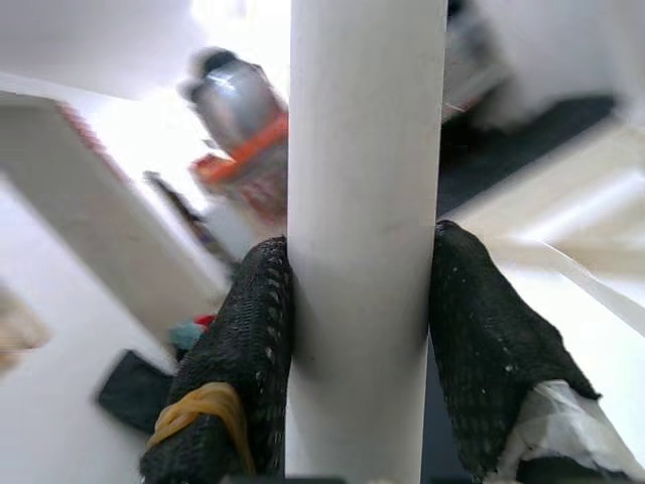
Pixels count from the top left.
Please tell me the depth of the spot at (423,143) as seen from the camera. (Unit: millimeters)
Approximately 74 mm.

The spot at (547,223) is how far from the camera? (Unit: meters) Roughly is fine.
Approximately 0.45 m.

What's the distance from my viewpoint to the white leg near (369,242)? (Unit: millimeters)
Approximately 75 mm.

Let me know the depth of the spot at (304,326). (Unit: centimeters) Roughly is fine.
Approximately 8 cm.

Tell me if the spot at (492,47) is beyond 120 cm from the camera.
Nope.

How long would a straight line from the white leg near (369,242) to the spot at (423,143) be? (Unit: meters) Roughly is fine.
Approximately 0.02 m.

